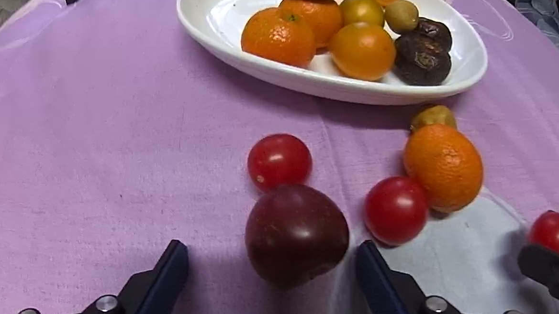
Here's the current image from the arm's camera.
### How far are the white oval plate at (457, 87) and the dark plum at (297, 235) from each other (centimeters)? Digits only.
12.6

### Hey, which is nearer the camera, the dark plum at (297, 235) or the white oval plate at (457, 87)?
dark plum

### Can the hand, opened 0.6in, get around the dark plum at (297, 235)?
nope

